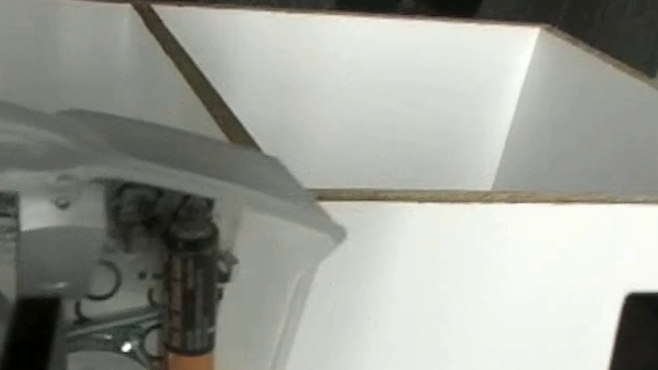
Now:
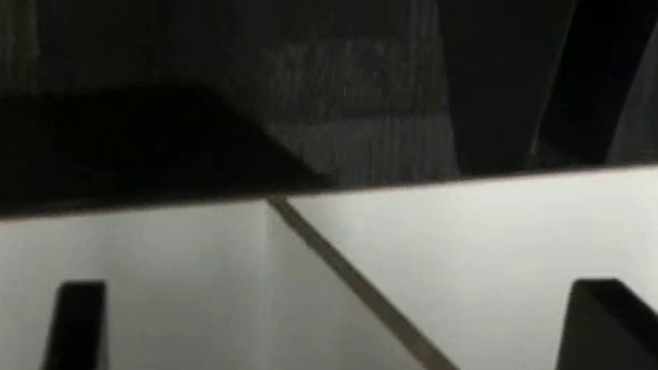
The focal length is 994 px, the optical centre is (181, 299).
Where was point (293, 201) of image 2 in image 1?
[158, 9]
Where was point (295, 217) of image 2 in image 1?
[158, 25]
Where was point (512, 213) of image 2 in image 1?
[370, 50]
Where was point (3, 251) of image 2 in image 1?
out of view
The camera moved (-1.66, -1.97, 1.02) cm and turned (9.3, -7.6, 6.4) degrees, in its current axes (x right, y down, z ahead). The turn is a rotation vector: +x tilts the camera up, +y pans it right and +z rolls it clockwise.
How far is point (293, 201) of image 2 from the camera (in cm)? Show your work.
Match in image 1: (158, 9)
Lens distortion: small
Corrected for the turn = (158, 9) rotated by (-9.3, 7.6, -6.4) degrees = (266, 174)
Disparity in x = 266 - 293 = -27 px
Pixels from centre = 266 - 181 = 85 px
Depth = (focal length × move right - pixels from centre × move ahead) / disparity = (994 × (-1.66) - 85 × 1.02) / (-27) = (-1650.04 - 86.7) / (-27) = -1736.74 / (-27) = 64.3 cm
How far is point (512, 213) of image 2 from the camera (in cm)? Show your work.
Match in image 1: (370, 50)
Lens distortion: small
Corrected for the turn = (370, 50) rotated by (-9.3, 7.6, -6.4) degrees = (483, 184)
Disparity in x = 483 - 512 = -29 px
Pixels from centre = 483 - 181 = 302 px
Depth = (focal length × move right - pixels from centre × move ahead) / disparity = (994 × (-1.66) - 302 × 1.02) / (-29) = (-1650.04 - 308.04) / (-29) = -1958.08 / (-29) = 67.5 cm
